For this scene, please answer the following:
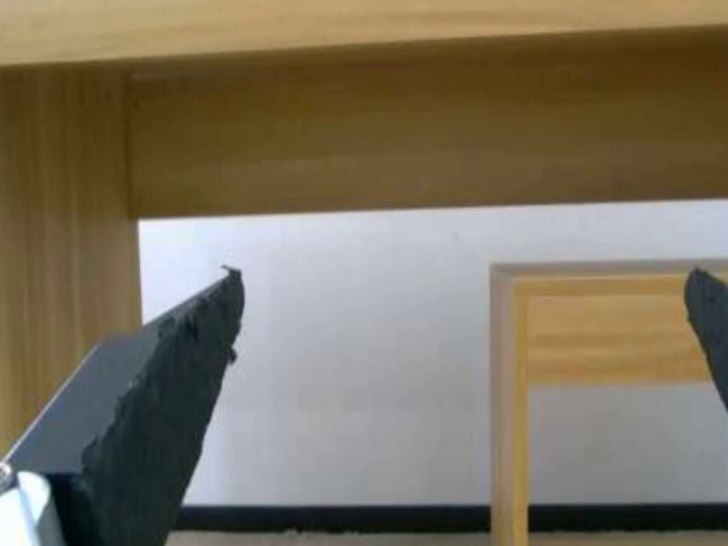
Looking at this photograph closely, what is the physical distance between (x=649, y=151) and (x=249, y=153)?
64.4 centimetres

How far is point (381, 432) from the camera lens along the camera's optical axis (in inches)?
47.52

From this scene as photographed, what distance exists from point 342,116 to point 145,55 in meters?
0.341

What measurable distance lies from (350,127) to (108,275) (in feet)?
1.397

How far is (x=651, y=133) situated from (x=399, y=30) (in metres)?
0.471

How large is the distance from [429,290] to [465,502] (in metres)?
0.358

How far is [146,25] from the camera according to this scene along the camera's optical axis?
0.621 metres

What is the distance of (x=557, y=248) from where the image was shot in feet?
3.702

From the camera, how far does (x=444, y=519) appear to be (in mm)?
1167

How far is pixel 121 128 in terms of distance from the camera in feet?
3.145

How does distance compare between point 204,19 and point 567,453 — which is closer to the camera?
point 204,19

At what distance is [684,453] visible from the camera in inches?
42.04

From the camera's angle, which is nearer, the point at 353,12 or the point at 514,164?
the point at 353,12

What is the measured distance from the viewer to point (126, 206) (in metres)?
0.966

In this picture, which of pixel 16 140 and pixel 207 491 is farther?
pixel 207 491

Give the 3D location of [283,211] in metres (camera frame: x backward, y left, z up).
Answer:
(-0.935, 0.131, 0.077)

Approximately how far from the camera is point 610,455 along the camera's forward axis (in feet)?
3.596

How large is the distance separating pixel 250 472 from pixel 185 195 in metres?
0.530

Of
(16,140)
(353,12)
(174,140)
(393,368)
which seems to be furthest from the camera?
(393,368)

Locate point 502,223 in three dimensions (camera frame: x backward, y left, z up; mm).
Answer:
(-1157, -300, 80)

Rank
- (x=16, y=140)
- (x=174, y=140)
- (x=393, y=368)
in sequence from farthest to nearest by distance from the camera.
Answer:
(x=393, y=368), (x=174, y=140), (x=16, y=140)

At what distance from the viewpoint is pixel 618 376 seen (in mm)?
564

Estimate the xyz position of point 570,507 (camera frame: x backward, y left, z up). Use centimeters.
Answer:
(-110.5, -43.9, -37.3)
